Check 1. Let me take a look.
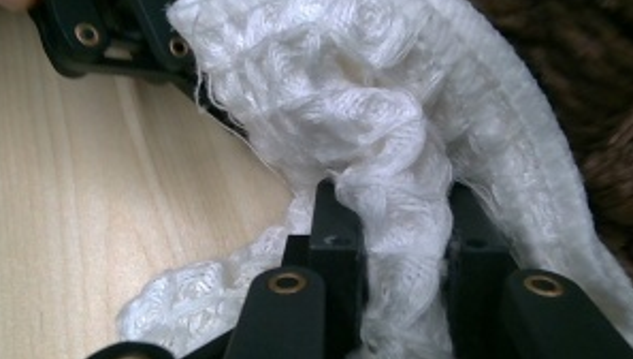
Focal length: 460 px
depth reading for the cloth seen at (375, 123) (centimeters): 8.2
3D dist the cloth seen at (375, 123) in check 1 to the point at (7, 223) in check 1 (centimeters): 13.2
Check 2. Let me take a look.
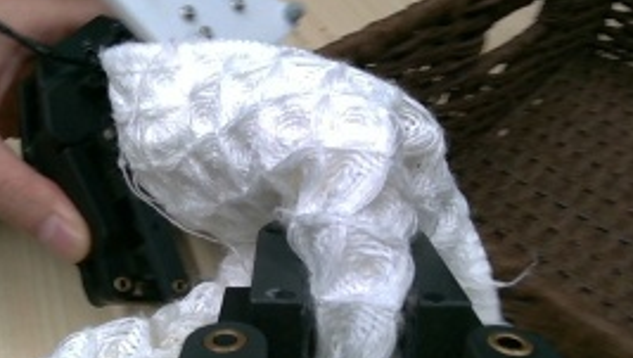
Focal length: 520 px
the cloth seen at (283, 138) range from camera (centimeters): 8.8
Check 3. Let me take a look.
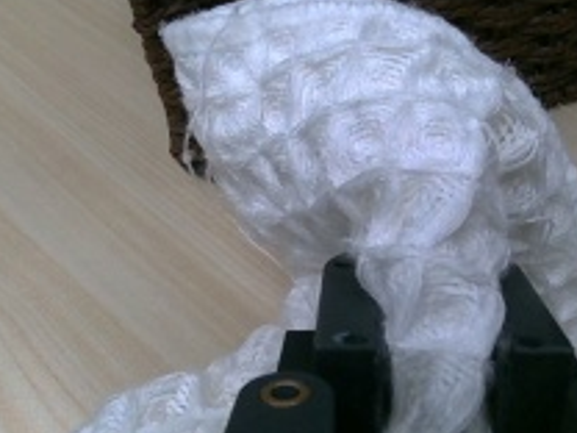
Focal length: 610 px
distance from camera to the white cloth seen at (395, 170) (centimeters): 8.7
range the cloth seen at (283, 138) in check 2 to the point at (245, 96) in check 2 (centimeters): 1.2
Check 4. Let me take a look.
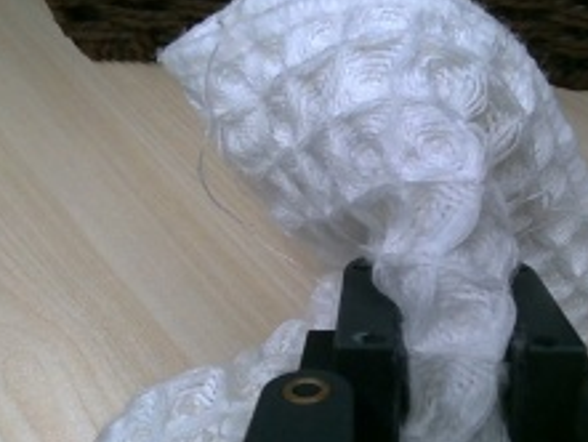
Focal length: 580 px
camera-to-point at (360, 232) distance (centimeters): 9.3
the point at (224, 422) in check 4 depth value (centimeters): 9.1
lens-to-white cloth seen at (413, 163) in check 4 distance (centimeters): 8.2
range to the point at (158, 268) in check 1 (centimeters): 14.5
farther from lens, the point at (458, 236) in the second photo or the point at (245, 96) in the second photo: point at (458, 236) in the second photo
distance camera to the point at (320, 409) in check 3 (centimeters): 6.6
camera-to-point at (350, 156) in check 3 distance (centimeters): 9.1
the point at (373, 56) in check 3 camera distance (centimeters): 10.0
